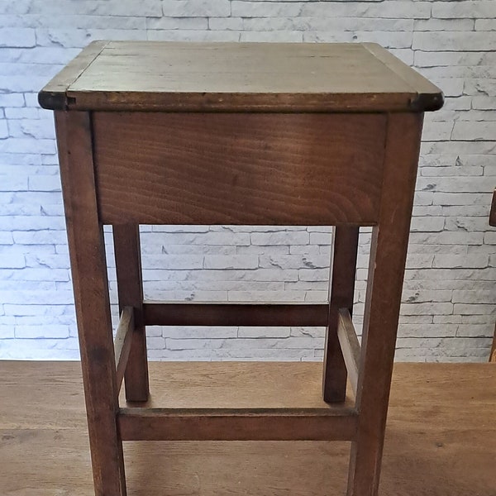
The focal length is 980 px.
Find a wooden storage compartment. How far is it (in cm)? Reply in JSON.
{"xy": [239, 169], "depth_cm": 91.7}
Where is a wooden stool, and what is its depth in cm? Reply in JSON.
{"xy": [237, 177], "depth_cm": 92.0}
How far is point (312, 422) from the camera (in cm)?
104.1
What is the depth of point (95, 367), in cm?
99.9
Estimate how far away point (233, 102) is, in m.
0.878
